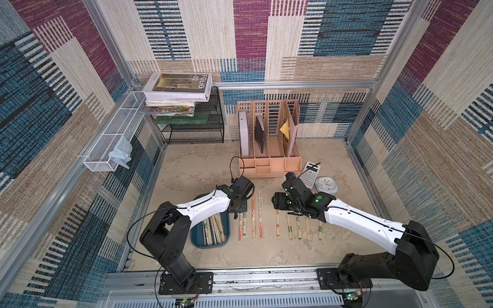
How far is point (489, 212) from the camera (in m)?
0.544
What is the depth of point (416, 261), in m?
0.412
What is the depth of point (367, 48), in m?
0.856
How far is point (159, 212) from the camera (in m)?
0.477
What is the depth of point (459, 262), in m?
0.626
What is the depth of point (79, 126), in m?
0.660
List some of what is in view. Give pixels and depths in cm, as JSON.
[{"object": "black notebook in organizer", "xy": [259, 123], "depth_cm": 107.0}, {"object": "white binder in organizer", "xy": [243, 122], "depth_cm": 103.9}, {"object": "white folio book", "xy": [190, 87], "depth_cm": 84.7}, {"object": "crumpled pale blue cloth", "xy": [121, 154], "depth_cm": 67.6}, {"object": "black wire shelf rack", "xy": [213, 132], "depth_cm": 122.2}, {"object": "green folder on rack", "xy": [199, 118], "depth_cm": 104.9}]
